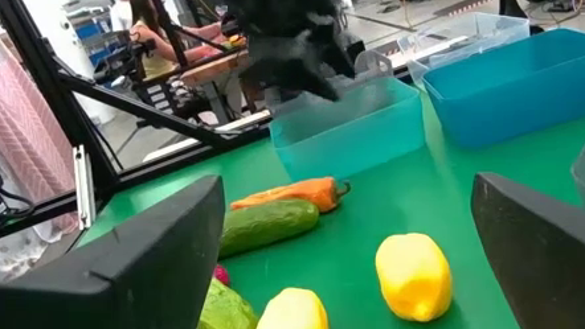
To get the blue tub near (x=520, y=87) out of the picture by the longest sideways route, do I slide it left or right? Left
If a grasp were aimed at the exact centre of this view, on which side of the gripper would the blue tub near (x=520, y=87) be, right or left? Right
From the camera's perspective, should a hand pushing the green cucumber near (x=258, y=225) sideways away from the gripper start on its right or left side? Right
